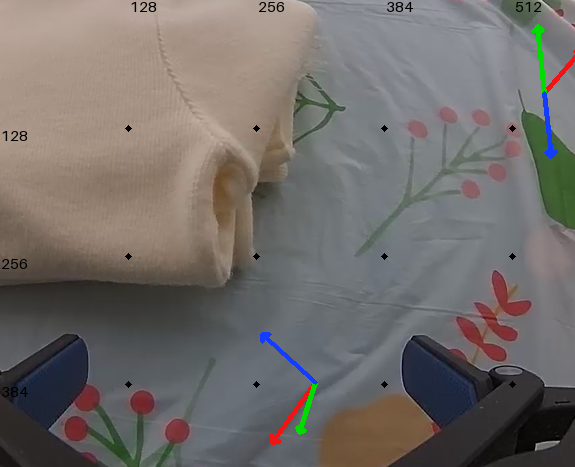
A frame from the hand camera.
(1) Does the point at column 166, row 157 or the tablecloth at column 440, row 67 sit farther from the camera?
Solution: Of the point at column 166, row 157 and the tablecloth at column 440, row 67, the one with the larger depth is the tablecloth at column 440, row 67.
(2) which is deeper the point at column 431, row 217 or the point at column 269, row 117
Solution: Out of the point at column 431, row 217 and the point at column 269, row 117, the one further from the camera is the point at column 431, row 217.
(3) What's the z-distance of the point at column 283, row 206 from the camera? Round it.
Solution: The point at column 283, row 206 is at a depth of 10 inches.
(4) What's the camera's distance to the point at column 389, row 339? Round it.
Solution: The z-distance from the camera to the point at column 389, row 339 is 9 inches.
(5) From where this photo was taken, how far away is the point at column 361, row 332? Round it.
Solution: From the viewpoint of this photo, the point at column 361, row 332 is 9 inches away.
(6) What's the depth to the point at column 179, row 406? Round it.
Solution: Relative to the camera, the point at column 179, row 406 sits at a depth of 8 inches.
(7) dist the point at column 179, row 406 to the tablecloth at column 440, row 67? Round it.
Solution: The direct distance between the point at column 179, row 406 and the tablecloth at column 440, row 67 works out to 10 inches.
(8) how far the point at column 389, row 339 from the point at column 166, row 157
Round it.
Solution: A string stretched from the point at column 389, row 339 to the point at column 166, row 157 would measure 5 inches.
